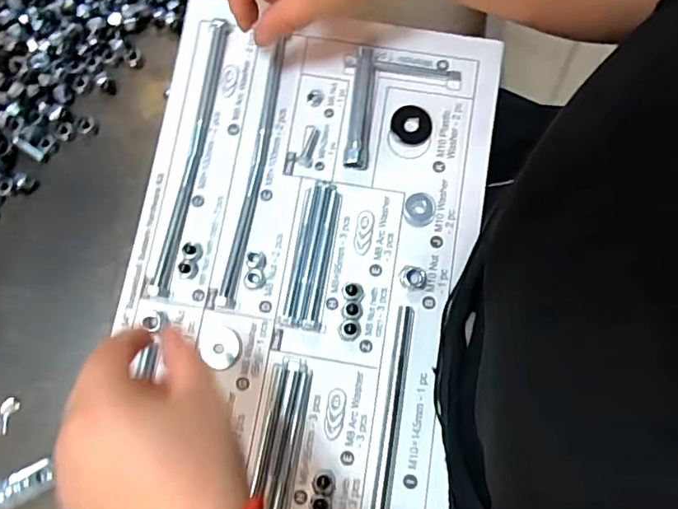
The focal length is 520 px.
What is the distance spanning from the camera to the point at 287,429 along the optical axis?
1.123 ft

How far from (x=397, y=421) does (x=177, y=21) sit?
0.349 m

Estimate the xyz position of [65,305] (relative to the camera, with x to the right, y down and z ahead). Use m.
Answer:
(-0.197, 0.036, 0.364)

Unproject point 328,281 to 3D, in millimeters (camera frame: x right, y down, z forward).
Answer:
(-8, 19, 367)

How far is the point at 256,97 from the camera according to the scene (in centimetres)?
39.2

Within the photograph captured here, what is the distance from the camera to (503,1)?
353mm

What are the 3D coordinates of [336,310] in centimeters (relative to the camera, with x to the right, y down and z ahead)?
(-0.2, 3.9, 36.2)

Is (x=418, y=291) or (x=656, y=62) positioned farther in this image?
(x=418, y=291)

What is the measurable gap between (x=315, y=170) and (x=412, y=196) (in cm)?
7.3

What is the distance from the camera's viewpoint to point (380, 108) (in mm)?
390

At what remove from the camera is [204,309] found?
360 mm

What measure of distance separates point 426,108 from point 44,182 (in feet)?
0.963

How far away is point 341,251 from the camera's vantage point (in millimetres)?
372

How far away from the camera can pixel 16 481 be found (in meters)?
0.330

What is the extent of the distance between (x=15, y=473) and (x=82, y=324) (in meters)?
0.104

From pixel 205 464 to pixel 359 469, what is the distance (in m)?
0.150

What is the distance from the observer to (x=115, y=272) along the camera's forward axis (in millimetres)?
367

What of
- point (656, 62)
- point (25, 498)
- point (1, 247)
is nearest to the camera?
point (656, 62)

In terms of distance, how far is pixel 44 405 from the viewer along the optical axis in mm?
344

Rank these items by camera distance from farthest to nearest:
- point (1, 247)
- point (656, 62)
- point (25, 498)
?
point (1, 247) > point (25, 498) > point (656, 62)

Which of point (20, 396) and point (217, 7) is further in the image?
point (217, 7)

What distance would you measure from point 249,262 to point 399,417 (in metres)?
0.146
